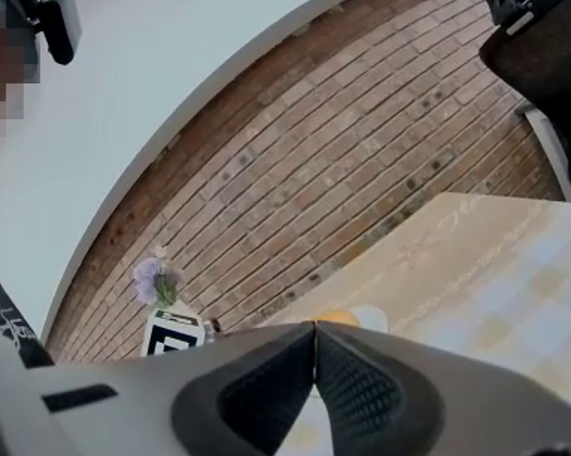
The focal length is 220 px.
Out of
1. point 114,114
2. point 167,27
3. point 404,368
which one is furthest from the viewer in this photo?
point 114,114

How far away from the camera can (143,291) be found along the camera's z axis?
50.0 cm

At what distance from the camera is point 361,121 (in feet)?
2.15

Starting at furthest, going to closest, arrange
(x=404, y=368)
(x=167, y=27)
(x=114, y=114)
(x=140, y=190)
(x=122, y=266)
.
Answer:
(x=122, y=266)
(x=140, y=190)
(x=114, y=114)
(x=167, y=27)
(x=404, y=368)

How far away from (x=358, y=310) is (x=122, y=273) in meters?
1.09

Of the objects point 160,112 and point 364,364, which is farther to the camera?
point 160,112

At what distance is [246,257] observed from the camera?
81.9 cm

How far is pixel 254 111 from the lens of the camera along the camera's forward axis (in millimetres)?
719

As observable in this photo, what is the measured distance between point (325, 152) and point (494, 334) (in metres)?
0.66

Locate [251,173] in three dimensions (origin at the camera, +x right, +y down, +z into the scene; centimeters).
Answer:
(-12.0, -18.5, 76.0)

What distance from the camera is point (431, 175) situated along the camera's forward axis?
63.7 cm

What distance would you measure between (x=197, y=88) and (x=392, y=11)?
0.75m

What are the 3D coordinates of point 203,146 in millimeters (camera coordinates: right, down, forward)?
(-303, -291, 778)

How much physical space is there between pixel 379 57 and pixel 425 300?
771 mm

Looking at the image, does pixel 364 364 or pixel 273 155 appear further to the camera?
pixel 273 155

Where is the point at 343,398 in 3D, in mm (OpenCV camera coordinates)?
(23, 73, 81)

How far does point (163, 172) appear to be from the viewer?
2.722 ft

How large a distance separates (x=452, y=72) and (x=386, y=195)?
0.52m

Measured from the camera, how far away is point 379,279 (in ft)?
1.33

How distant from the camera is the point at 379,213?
0.69 meters

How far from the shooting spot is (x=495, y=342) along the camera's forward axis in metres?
0.14

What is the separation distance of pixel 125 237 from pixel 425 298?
1125mm

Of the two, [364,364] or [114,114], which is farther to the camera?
[114,114]
